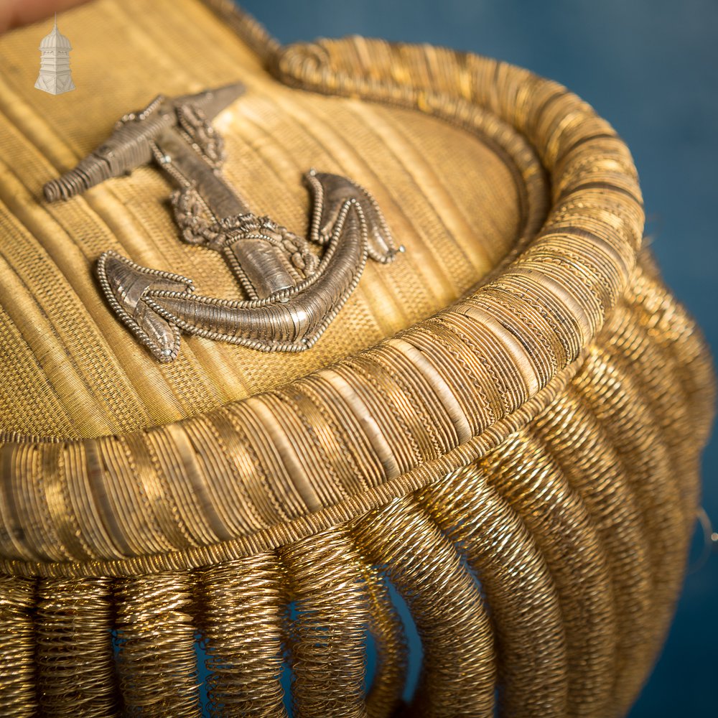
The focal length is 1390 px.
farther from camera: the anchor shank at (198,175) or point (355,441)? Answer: The anchor shank at (198,175)
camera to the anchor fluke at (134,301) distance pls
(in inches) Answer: About 6.9 inches
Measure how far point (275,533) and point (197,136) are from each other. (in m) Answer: About 0.065 meters
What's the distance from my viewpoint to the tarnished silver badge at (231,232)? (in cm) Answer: About 18.5 centimeters
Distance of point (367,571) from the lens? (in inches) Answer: About 6.8 inches
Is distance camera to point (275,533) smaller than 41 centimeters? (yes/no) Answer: Yes
